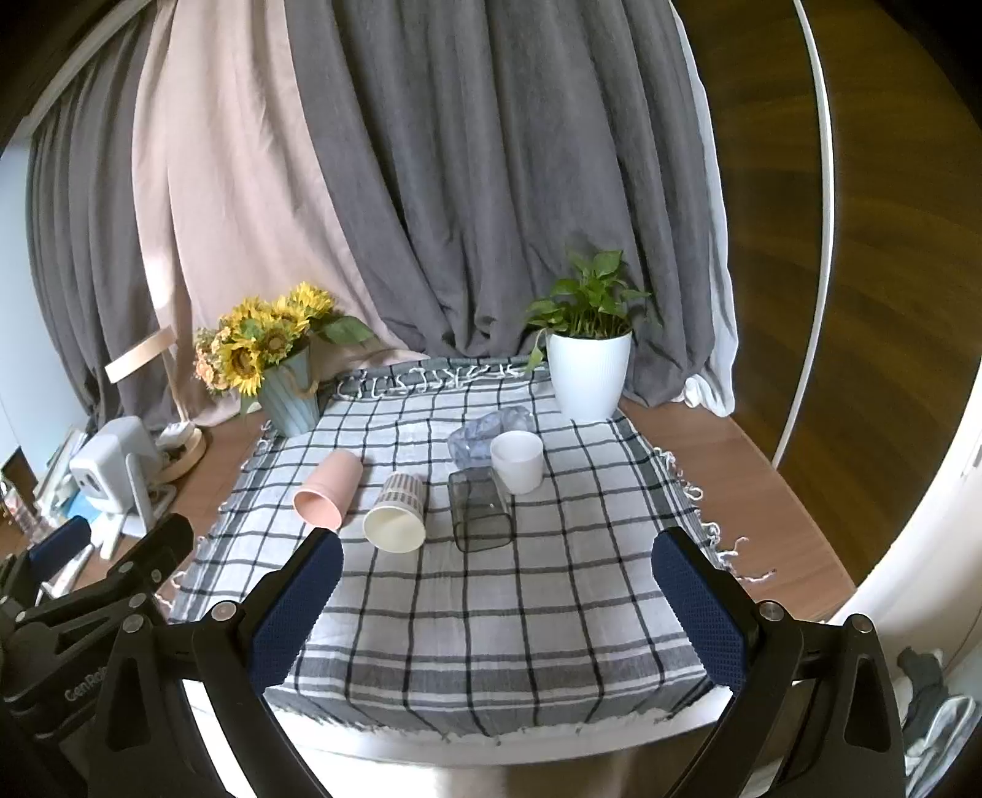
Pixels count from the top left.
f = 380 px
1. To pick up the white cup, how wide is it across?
6.7 cm.
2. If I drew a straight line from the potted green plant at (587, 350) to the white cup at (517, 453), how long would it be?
18.9 cm.
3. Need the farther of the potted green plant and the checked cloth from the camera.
The potted green plant.
